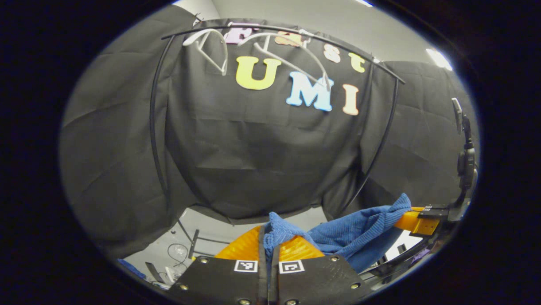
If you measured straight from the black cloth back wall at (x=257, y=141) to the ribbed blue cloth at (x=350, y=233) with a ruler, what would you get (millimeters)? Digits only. 846
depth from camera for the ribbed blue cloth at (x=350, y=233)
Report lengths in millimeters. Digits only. 159
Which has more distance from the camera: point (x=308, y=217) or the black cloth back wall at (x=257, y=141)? point (x=308, y=217)
